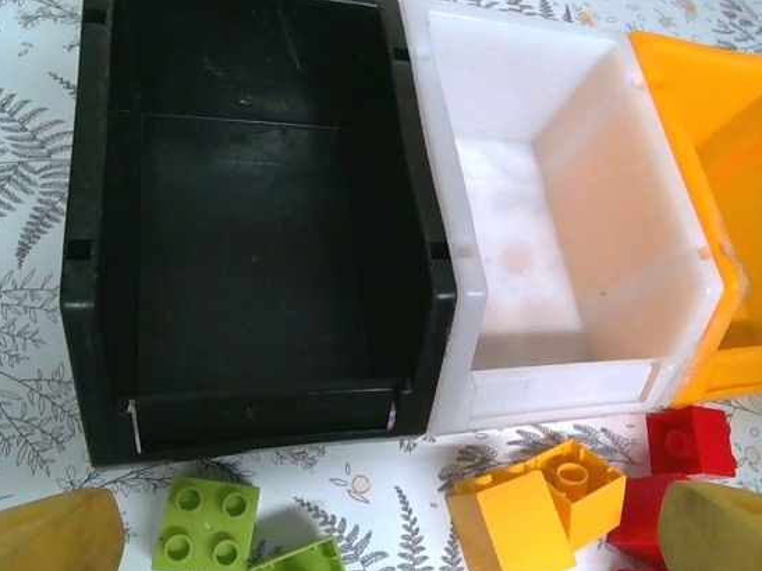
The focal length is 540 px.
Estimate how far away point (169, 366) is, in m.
0.222
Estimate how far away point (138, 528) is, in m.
0.201
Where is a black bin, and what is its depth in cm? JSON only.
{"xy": [258, 283], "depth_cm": 24.7}
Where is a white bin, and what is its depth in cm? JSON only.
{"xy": [589, 282], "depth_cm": 29.5}
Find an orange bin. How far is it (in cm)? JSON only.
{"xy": [739, 112], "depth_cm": 32.3}
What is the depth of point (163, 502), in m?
0.207
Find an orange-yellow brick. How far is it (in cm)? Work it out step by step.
Location: (506, 520)
Endpoints: (462, 547), (556, 514)
Size in pixels = sqrt((556 - 462)**2 + (547 - 514)**2) = 100 px
Real size ~ 4.2 cm
Depth = focal length * real size / size in pixels = 540 * 4.2 / 100 = 22.7 cm
